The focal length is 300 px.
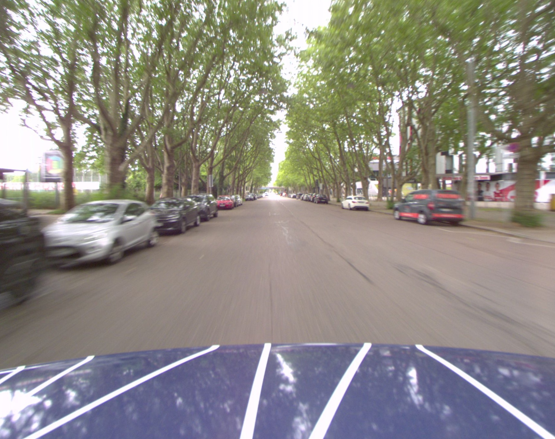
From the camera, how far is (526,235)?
11895 mm

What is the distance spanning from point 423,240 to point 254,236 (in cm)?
608

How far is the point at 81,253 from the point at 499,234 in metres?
14.5

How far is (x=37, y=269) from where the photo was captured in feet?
15.7

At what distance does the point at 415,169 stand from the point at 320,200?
14597 mm

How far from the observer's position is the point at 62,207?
24.1 meters

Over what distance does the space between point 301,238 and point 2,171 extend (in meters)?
25.5

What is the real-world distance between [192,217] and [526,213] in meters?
14.6

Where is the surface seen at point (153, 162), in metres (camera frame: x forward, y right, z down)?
(33.91, -14.72, -6.74)

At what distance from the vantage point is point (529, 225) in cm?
1301

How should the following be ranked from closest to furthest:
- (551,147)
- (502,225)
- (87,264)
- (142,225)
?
(87,264)
(142,225)
(502,225)
(551,147)

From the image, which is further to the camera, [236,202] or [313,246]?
[236,202]

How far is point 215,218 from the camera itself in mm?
19556

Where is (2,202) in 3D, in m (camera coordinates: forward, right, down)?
(22.48, -21.62, -1.37)

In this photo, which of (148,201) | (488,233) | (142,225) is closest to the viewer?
(142,225)

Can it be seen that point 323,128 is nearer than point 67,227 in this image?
No

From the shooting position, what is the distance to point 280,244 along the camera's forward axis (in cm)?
963

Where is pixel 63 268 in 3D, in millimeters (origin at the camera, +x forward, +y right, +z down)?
(6154, -4498, 1021)

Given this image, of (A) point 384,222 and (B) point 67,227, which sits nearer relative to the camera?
(B) point 67,227

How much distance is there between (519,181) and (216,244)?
13.4 m

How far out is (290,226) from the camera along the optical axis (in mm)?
14429

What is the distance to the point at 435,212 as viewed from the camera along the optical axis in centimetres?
1409

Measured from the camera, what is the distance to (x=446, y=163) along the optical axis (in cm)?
4906
